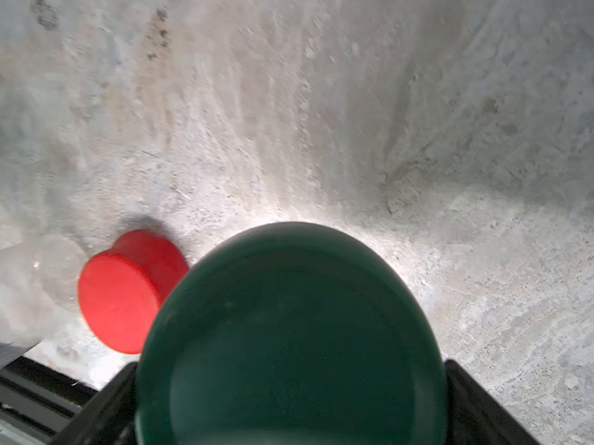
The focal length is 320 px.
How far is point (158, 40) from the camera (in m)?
0.19
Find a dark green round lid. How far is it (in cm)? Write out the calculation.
Position in the image: (291, 388)
Opposite edges: (142, 354), (439, 354)
Size in pixels = 439 − 142 = 297 px
Physical size ≈ 7.2 cm
Depth = focal length × physical size ÷ size in pixels = 320 × 7.2 ÷ 297 = 7.8 cm
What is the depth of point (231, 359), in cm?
7.8
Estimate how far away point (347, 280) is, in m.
0.08
